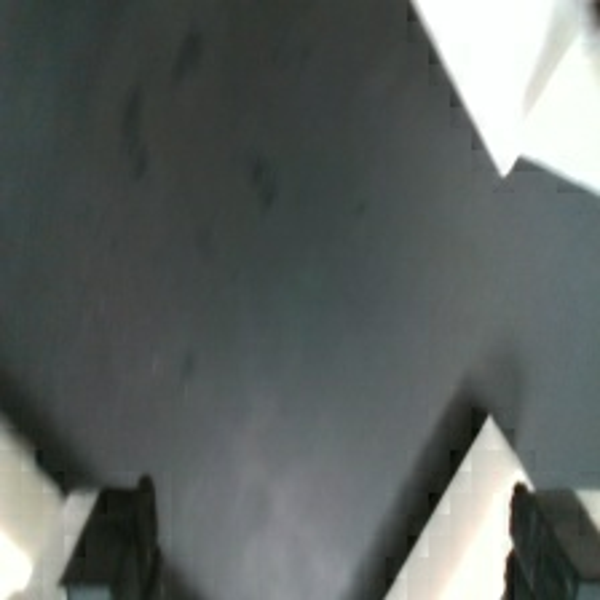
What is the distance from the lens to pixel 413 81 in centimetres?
18.4

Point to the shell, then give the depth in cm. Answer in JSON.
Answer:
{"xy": [529, 76], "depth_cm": 18.2}

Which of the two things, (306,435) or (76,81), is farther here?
(306,435)

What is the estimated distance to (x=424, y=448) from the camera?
0.214m

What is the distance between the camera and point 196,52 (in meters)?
0.178

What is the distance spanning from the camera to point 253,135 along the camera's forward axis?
0.606ft

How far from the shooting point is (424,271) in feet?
0.651

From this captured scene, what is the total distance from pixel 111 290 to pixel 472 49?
17.1 centimetres

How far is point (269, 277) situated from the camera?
0.196 meters

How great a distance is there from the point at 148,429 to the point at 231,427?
0.040 meters

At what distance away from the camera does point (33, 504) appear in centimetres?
19.6

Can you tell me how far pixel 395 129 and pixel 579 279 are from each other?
100 mm

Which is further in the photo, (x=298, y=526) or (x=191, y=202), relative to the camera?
(x=298, y=526)

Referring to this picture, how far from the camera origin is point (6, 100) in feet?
0.584

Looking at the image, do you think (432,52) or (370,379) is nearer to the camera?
(432,52)

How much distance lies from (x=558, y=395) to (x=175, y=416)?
19.0cm

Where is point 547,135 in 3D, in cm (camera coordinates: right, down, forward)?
(10.6, -3.9, 18.5)

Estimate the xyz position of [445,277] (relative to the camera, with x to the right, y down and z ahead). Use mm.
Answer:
(67, -5, 199)
